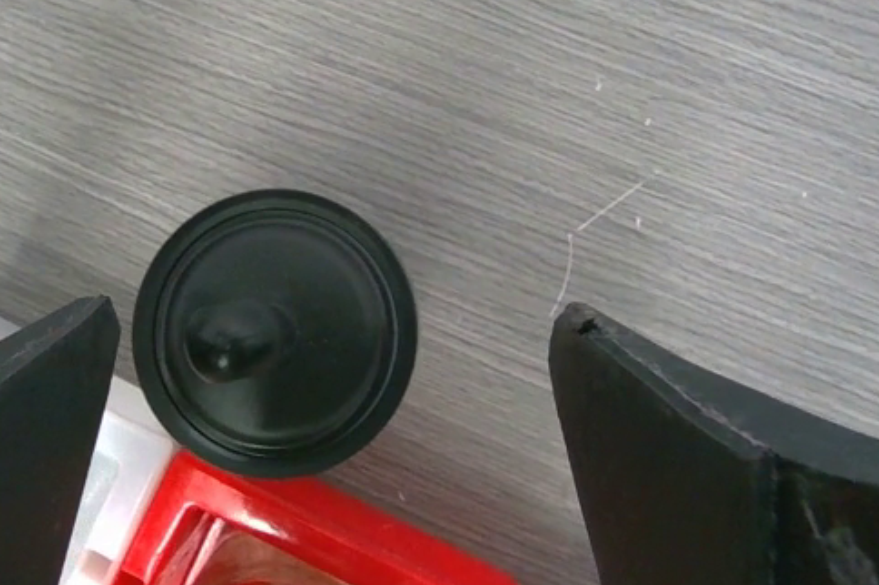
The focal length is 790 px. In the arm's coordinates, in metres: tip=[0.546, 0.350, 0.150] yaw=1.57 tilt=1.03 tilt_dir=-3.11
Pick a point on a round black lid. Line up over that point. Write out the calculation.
Round black lid: pixel (273, 322)
Going straight down, the gripper lands at: (330, 316)
Gap right in the image ≈ -0.008 m
Gap up in the image ≈ -0.002 m
Image right, in the arm's axes = (cos(yaw), sin(yaw)) = (cos(1.57), sin(1.57)) = (0.001, 1.000)
Image up, in the arm's axes = (-sin(yaw), cos(yaw)) = (-1.000, 0.001)
Move = gap right × image right + gap up × image up = -0.008 × (0.001, 1.000) + (-0.002) × (-1.000, 0.001) = (0.002, -0.008) m
New position = tip + move = (0.546, 0.350) + (0.002, -0.008) = (0.548, 0.342) m
Length of the move = √(0.002² + (-0.008)²) = 0.008 m
Already lined up (within 0.02 m)? 0.008 < 0.02, so yes
